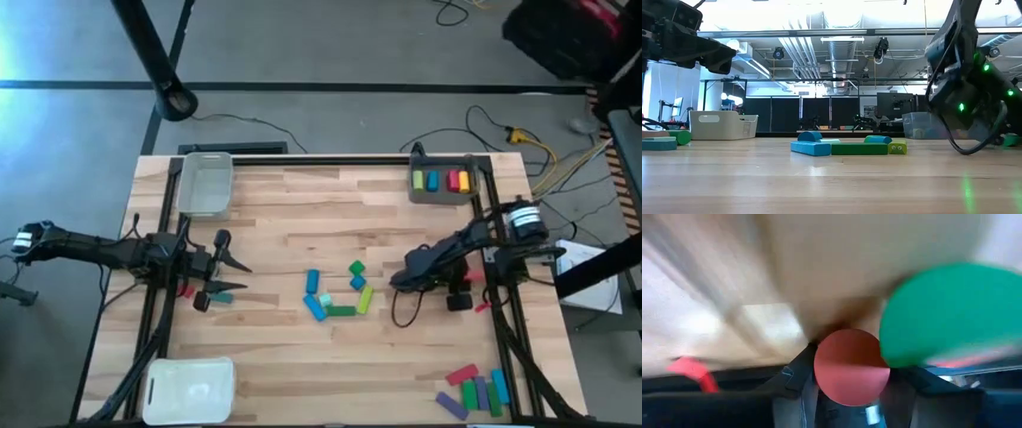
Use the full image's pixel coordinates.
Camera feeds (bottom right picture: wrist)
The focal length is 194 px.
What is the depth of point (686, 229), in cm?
4.1
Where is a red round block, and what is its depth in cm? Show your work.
Location: (851, 366)
Edges: (835, 331), (866, 405)
Span in pixels = √((866 − 835)² + (405 − 331)²) = 80 px
Actual span ≈ 3.2 cm
Distance from the camera = focal length × actual span / span in pixels = 194 × 3.2 / 80 = 7.8 cm
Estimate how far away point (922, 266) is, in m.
0.063
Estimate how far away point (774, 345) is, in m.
0.113
